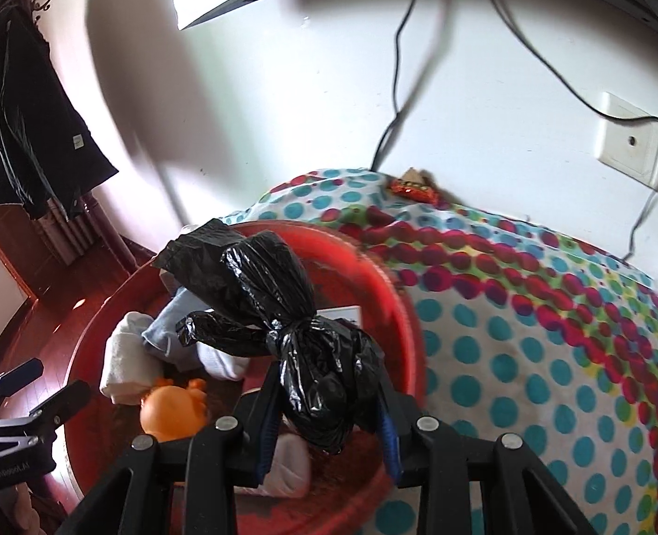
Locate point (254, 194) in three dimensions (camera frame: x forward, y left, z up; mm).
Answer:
(583, 157, 158)

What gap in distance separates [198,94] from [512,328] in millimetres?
640

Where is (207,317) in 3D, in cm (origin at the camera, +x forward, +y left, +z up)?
(12.6, 5.8, -2.3)

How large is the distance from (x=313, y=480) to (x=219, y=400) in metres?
0.097

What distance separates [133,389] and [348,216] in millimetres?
279

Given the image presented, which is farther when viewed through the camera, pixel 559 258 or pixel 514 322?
pixel 559 258

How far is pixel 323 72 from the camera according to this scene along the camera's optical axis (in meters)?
0.332

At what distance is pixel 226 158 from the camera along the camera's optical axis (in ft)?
1.815

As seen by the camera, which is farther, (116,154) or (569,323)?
(116,154)

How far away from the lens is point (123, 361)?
0.578ft

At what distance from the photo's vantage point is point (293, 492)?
0.117 metres

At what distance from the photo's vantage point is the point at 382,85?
30.7 centimetres

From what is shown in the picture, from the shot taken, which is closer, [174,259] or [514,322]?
[174,259]

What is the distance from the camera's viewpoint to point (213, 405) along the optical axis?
0.629 feet

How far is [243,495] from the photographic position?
138 mm

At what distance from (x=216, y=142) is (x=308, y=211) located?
35.0cm

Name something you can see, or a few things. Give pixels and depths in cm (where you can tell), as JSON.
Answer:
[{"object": "knotted black bag", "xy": [283, 324], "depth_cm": 11.5}, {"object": "polka-dot cloth", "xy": [539, 367], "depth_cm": 17.3}, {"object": "socket plate", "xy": [628, 134]}]

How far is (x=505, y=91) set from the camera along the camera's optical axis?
0.228 metres
